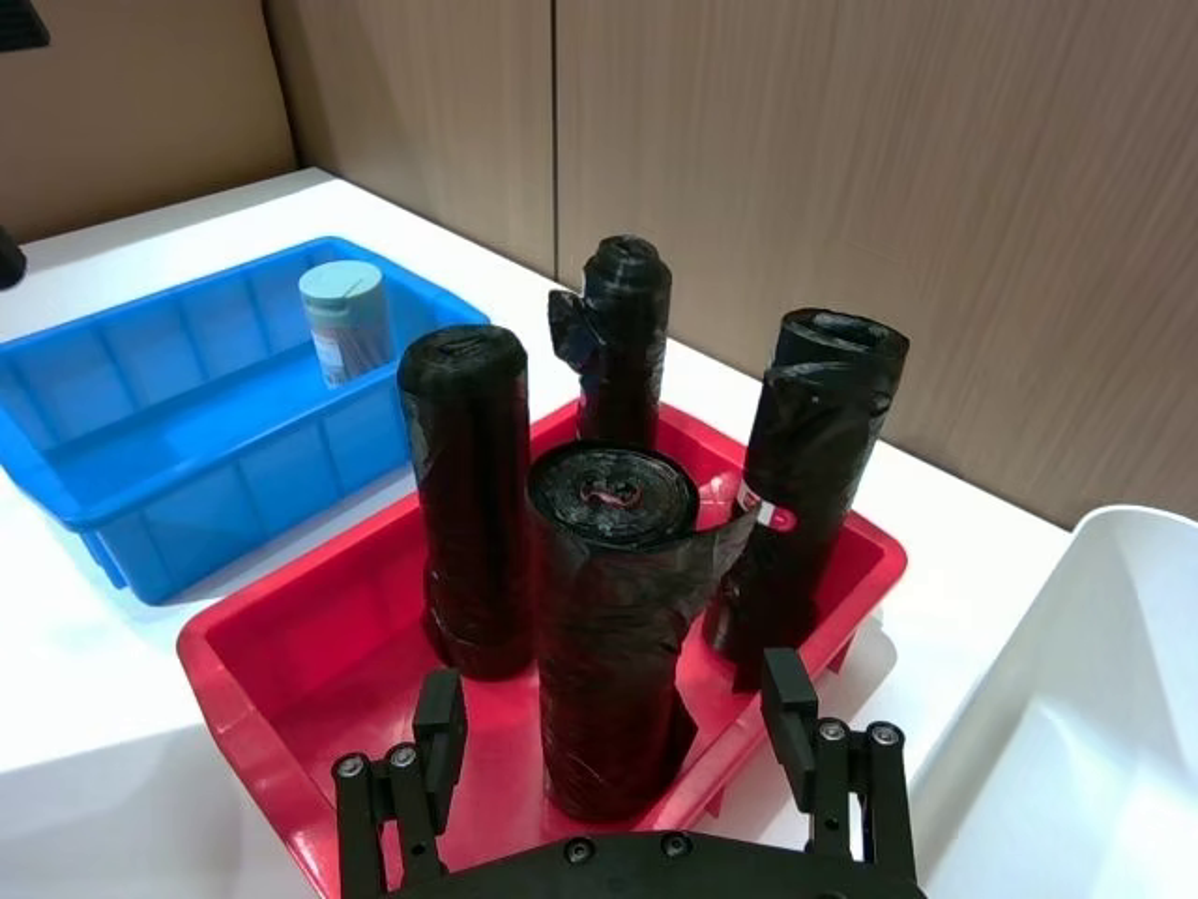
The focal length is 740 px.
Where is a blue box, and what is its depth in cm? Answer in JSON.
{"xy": [173, 422], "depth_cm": 46.4}
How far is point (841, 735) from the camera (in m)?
0.140
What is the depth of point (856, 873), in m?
0.112
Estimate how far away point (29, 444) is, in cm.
34.1
